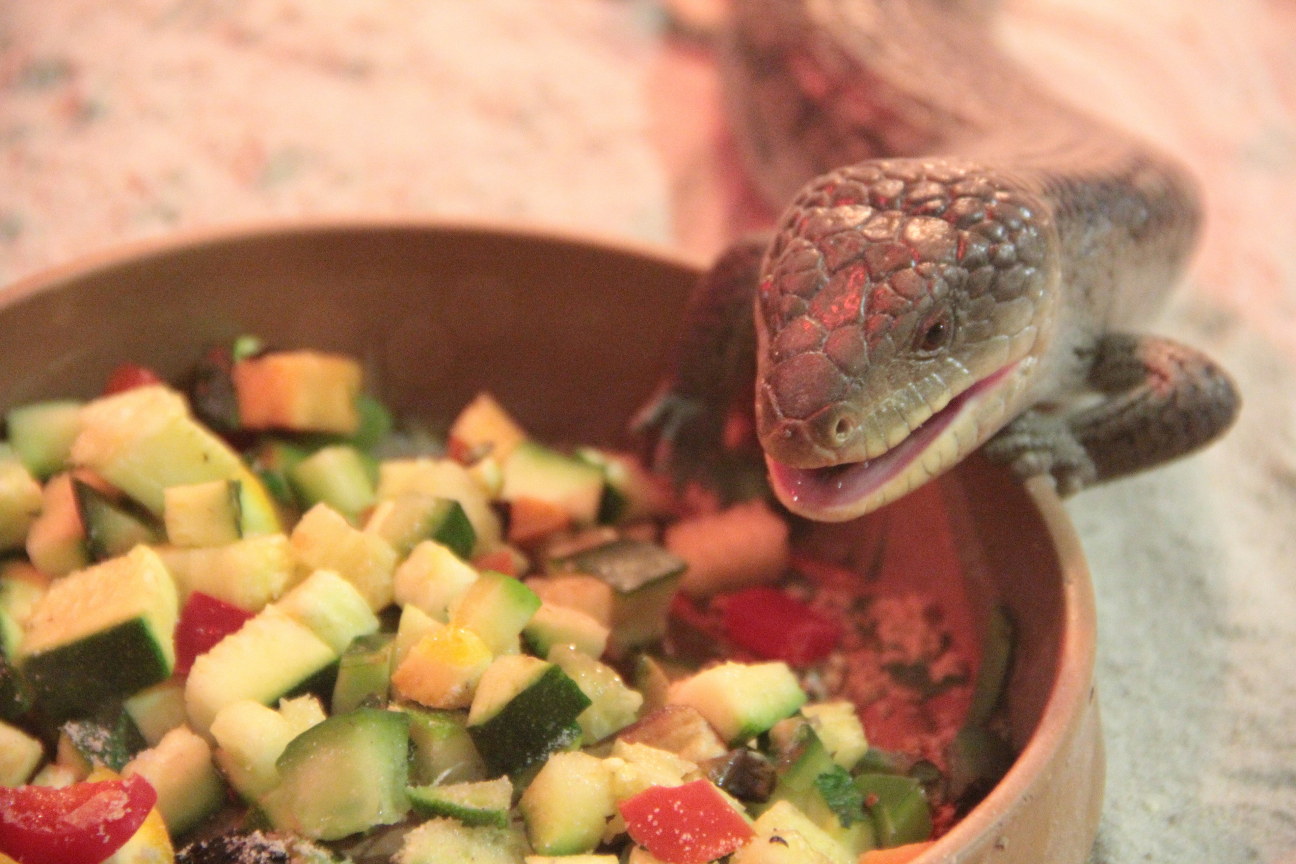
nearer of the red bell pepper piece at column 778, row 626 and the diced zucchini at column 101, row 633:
the diced zucchini
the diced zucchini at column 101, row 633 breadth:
1.6 cm
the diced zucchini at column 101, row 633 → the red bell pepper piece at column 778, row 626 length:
8.6 cm
